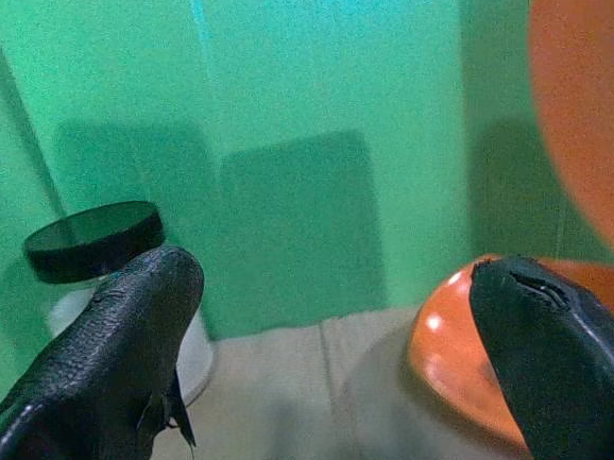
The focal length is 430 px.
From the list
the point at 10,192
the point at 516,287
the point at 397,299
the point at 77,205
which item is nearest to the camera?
the point at 516,287

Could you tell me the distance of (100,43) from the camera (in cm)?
33.4

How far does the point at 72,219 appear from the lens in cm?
33.0

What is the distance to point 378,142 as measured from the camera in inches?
14.66

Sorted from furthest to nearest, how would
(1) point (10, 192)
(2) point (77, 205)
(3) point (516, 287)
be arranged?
(2) point (77, 205)
(1) point (10, 192)
(3) point (516, 287)

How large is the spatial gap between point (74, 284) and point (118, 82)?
165 mm

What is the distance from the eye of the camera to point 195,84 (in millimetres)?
348

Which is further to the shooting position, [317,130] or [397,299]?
[397,299]

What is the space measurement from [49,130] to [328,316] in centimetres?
29.6

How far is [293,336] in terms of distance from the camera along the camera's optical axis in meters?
0.414

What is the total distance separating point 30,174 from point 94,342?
1.144 ft

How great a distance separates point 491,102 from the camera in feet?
1.203

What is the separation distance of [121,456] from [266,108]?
32.2 centimetres

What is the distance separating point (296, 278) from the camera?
41.0cm

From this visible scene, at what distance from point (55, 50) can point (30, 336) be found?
220 mm

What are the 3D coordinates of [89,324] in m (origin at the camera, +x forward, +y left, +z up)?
(0.067, 0.034, -0.015)

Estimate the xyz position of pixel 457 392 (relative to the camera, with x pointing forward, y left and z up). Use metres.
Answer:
(0.255, -0.088, -0.095)

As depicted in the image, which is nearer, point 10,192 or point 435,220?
point 10,192

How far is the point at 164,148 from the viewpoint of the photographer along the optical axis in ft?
1.191

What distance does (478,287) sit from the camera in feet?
0.327

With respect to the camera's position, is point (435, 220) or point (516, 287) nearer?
point (516, 287)

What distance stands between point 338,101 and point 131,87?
6.58 inches

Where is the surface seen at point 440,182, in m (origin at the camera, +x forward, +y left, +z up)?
(0.388, -0.118, 0.042)
